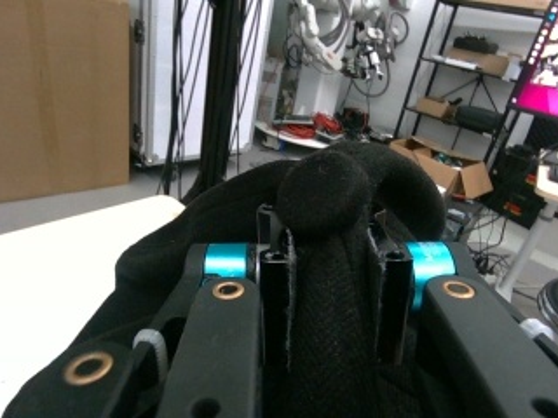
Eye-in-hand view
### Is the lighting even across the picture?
No, the white surface on the left is very bright while the dark material in the middle shows little detail.

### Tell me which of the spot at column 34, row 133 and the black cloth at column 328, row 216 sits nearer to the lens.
The black cloth at column 328, row 216.

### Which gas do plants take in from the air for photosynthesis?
Carbon dioxide

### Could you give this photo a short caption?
Gripper holding dark fabric in a workshop

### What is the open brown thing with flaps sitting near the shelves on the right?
It's an open cardboard box.

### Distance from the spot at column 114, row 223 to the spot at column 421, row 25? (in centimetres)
304.8 cm.

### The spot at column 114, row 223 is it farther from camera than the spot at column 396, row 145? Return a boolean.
False

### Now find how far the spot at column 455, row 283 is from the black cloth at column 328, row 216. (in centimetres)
3.0 cm.

